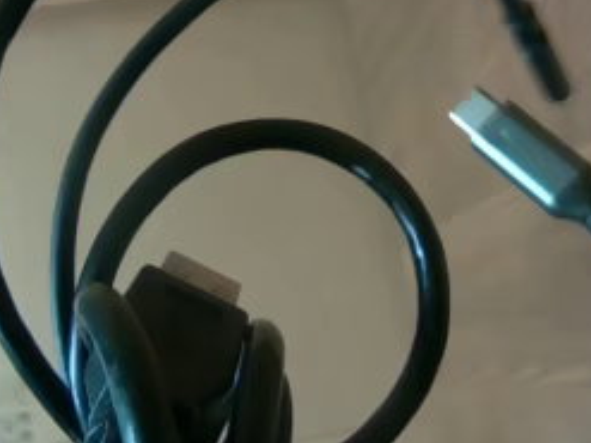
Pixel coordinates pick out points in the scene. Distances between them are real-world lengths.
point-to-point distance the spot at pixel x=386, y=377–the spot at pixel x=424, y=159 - 31.3 cm
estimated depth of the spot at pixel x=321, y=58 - 112.6 cm
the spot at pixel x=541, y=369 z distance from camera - 69.5 cm
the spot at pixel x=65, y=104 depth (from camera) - 108.1 cm
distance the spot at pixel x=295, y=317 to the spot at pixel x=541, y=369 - 42.3 cm
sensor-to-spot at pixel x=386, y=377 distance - 105.1 cm
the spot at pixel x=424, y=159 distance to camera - 91.2 cm
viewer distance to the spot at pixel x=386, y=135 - 102.8 cm
